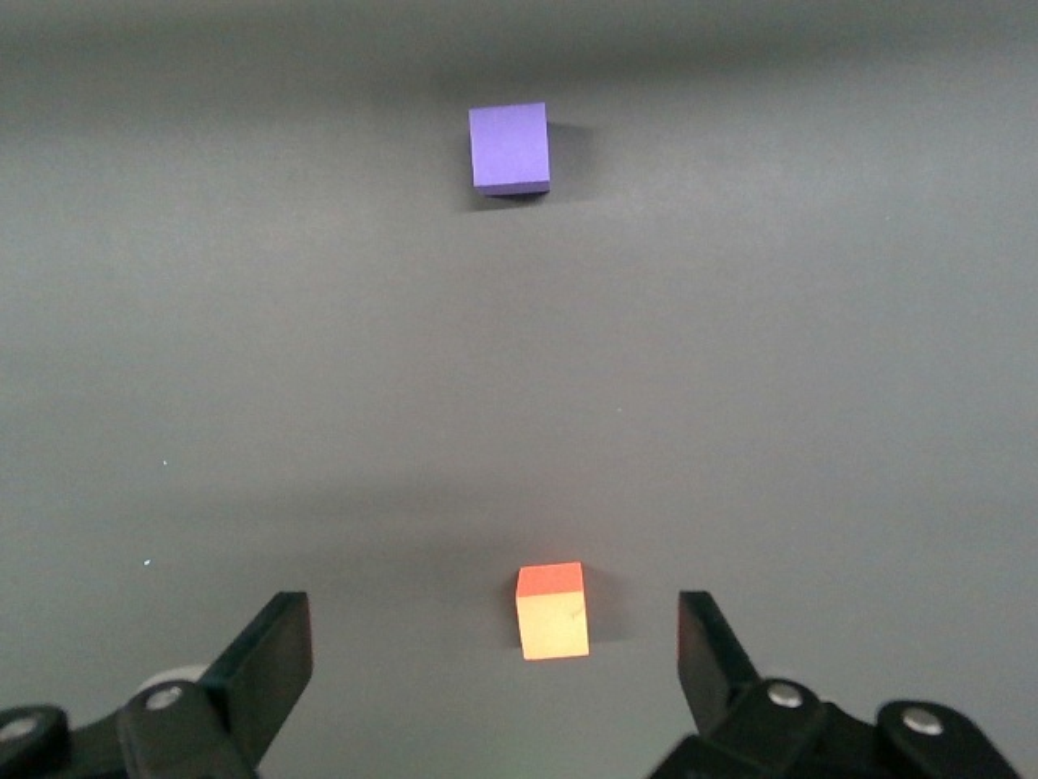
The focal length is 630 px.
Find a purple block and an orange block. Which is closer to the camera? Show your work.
Purple block: at (511, 146), depth ≈ 50.5 cm
Orange block: at (552, 611), depth ≈ 56.9 cm
Comparison: 50.5 < 56.9
Closer to the camera: purple block
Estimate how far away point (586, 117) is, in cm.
54.9
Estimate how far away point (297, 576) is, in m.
0.64
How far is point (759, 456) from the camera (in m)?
0.59
